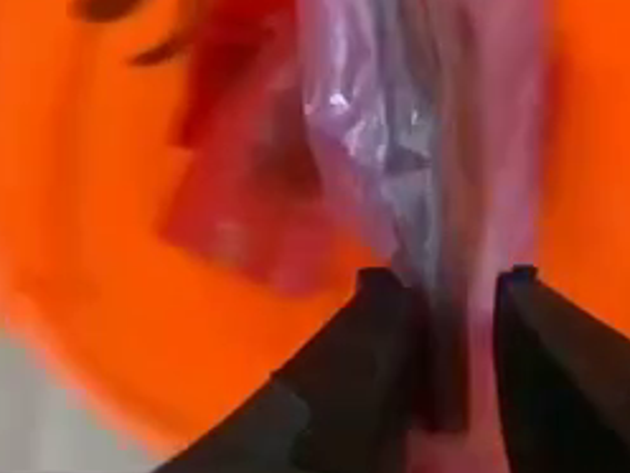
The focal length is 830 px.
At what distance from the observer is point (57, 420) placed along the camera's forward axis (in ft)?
0.859

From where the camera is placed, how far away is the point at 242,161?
8.54 inches

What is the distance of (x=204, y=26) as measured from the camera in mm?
229

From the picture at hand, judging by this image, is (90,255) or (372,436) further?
(90,255)

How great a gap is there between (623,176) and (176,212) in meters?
0.107

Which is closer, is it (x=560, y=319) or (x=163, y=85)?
(x=560, y=319)

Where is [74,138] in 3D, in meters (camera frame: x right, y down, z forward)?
(-0.050, -0.021, 0.177)

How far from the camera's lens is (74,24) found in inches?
6.80

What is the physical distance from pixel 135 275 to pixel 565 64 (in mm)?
114

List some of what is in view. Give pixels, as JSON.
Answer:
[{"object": "pink-magenta plastic candy packet", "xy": [422, 54]}]

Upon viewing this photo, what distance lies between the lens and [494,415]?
100 mm

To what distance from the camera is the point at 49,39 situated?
0.538 feet

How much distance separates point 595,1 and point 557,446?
138 mm

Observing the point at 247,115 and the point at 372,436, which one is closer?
the point at 372,436

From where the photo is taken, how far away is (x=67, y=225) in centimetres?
16.4

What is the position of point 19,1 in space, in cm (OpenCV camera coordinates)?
(-5.4, -4.3, 15.1)

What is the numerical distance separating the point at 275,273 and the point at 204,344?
4.6 cm

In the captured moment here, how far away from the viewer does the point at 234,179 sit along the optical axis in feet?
0.710
